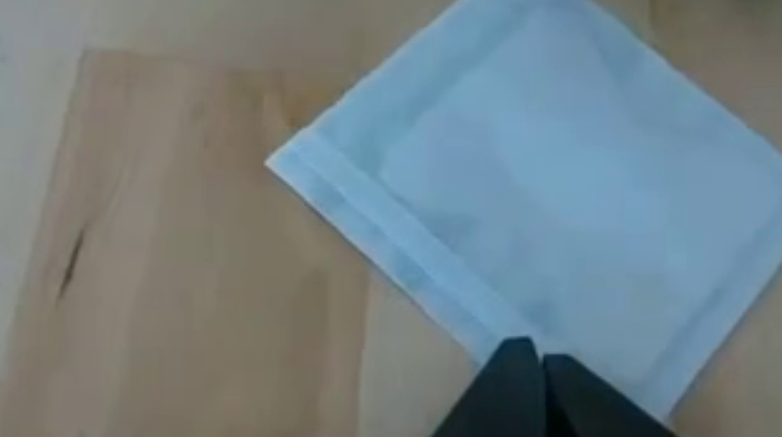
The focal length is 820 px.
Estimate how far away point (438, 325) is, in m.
0.099
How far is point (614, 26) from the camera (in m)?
0.115
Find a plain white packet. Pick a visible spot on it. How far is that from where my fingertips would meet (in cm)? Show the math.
Where the fingertips would meet: pixel (547, 388), depth ≈ 11.0 cm
Plain white packet: pixel (551, 189), depth ≈ 10.8 cm
Ahead = object depth − fingertip depth = 10.8 − 11.0 = -0.2 cm
Right of the fingertips ≈ 0.0 cm
Down from the fingertips ≈ -2.7 cm
Straight-line distance = √(ahead² + right² + down²) = √((-0.2)² + 0.0² + (-2.7)²) = 2.7 cm
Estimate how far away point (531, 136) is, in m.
0.109
